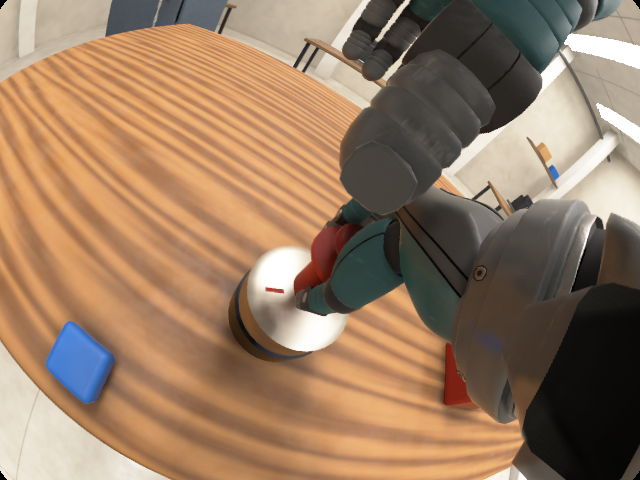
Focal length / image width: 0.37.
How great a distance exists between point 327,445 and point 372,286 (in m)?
0.25

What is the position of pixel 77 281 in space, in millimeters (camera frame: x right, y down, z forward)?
(-262, 45, 158)

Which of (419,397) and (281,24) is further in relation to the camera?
(281,24)

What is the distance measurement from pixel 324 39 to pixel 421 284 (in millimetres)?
5241

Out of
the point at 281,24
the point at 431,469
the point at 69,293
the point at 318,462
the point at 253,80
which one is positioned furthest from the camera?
the point at 281,24

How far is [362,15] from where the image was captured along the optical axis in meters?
0.09

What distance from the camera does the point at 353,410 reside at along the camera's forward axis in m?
0.25

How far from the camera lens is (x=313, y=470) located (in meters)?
0.18

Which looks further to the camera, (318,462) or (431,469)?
(431,469)

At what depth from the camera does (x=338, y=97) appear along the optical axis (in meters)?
0.85

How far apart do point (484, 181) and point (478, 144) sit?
1367 millimetres

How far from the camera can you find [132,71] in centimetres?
35.3

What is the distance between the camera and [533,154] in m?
3.70

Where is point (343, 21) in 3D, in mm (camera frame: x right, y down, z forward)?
(447, -4154, 3158)

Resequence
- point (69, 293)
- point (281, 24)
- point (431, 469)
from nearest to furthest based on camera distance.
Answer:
point (69, 293) < point (431, 469) < point (281, 24)

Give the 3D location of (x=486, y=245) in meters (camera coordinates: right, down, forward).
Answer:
(0.044, 0.001, 0.052)

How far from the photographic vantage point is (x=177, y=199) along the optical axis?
27.9 centimetres

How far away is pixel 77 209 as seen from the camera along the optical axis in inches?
7.36

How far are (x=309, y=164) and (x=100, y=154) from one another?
1.288ft

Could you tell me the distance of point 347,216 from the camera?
0.16 m

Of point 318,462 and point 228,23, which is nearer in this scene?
point 318,462

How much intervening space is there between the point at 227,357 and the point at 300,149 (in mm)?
422

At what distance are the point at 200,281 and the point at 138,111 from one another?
36.3 centimetres
